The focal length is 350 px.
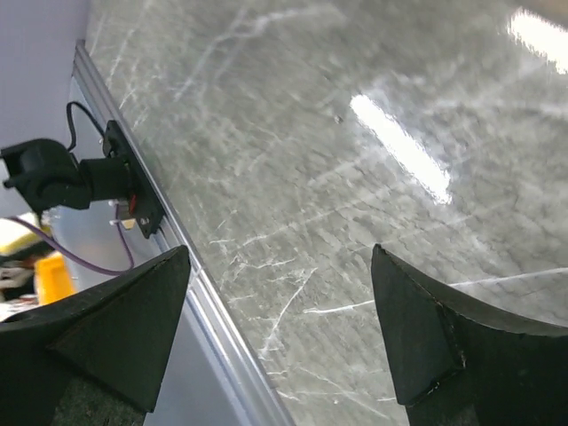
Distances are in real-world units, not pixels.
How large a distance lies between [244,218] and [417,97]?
21.0 cm

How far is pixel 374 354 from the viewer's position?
27.5 cm

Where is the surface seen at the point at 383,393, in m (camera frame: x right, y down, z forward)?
(0.074, 0.145, 0.275)

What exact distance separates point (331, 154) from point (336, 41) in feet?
0.275

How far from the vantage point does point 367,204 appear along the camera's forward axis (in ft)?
0.853

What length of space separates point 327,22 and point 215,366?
1.356 feet

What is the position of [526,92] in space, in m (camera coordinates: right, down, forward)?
(0.125, -0.063, 0.183)

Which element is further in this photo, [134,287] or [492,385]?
[134,287]

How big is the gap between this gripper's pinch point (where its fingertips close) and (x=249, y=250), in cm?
22.3

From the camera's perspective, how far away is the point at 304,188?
0.987 feet

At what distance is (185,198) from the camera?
17.48 inches

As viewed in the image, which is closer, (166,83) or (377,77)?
(377,77)

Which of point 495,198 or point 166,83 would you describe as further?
point 166,83

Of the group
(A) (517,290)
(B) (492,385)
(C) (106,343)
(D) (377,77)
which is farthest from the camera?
(D) (377,77)

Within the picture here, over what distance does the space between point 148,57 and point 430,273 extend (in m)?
0.437

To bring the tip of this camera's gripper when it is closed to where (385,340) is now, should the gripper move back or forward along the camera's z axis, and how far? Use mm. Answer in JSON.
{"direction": "back", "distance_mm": 24}

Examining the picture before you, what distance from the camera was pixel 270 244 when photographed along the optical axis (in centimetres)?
34.3

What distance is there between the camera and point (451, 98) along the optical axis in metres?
0.209

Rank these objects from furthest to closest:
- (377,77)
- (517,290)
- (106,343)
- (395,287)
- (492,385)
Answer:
1. (377,77)
2. (517,290)
3. (395,287)
4. (106,343)
5. (492,385)

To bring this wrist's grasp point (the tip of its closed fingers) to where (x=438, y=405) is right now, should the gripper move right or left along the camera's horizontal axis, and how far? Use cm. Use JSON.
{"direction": "right", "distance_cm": 3.9}

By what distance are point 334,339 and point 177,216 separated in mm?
271

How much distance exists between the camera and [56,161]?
435 mm

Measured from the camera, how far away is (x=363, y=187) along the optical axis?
261mm

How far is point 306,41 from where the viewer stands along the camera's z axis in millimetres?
277

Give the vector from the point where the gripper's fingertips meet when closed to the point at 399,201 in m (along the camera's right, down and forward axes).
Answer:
(0.081, -0.026, 0.093)

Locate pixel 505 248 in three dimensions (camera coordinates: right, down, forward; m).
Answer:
(0.125, 0.022, 0.201)

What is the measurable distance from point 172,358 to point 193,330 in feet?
0.358
